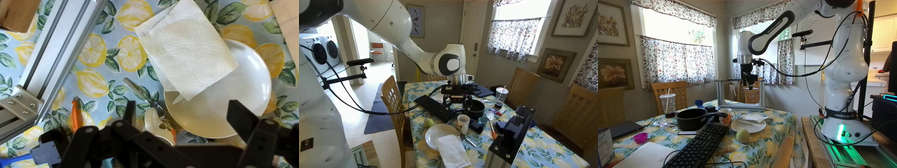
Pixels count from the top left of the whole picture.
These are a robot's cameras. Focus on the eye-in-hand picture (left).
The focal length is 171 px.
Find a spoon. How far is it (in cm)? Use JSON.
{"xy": [140, 92], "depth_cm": 41.3}
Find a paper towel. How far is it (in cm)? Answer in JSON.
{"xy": [186, 48], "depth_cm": 34.5}
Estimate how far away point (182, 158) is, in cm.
7.5
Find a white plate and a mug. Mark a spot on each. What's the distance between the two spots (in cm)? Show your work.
White plate: pixel (247, 97), depth ≈ 36.9 cm
Mug: pixel (161, 128), depth ≈ 35.4 cm
Offset across the image ≈ 19.6 cm
Depth offset = 36.9 − 35.4 = 1.5 cm
Straight-line distance = √(offset across the image² + depth offset²) = √(19.6² + 1.5²) = 19.7 cm
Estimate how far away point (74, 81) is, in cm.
43.4
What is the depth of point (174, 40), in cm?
35.5
